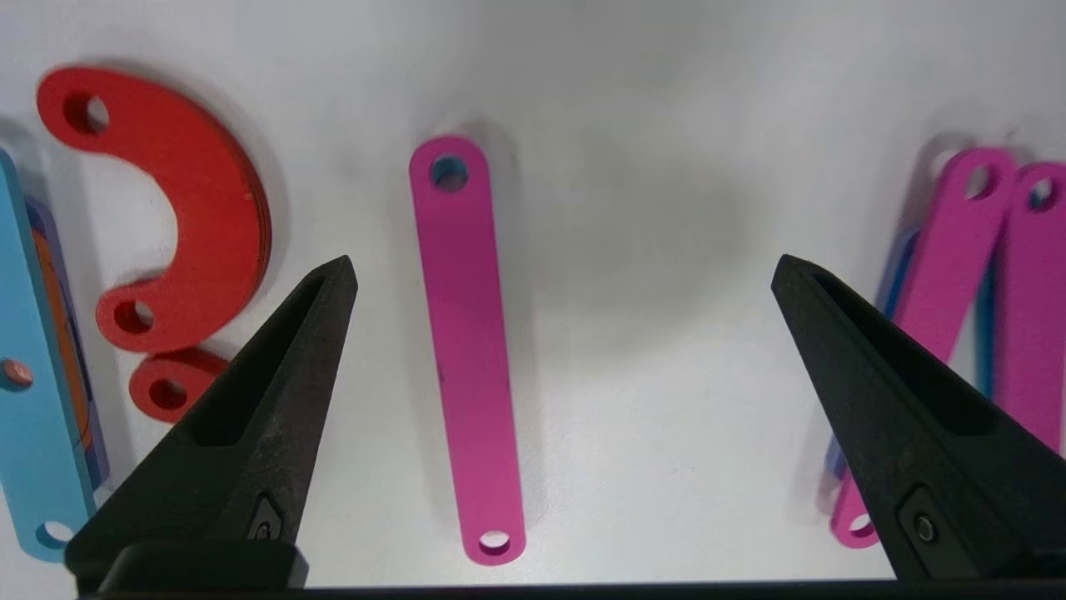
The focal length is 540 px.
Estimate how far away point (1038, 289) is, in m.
0.159
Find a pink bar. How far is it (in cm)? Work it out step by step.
Pixel: (465, 350)
Edges: (434, 354), (507, 345)
Apparent size = √((507 − 434)² + (354 − 345)²) = 74 px
True size ≈ 2.0 cm
Depth = focal length × true size ÷ apparent size = 540 × 2.0 ÷ 74 = 14.6 cm
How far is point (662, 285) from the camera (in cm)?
15.8
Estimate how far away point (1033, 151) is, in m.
0.155
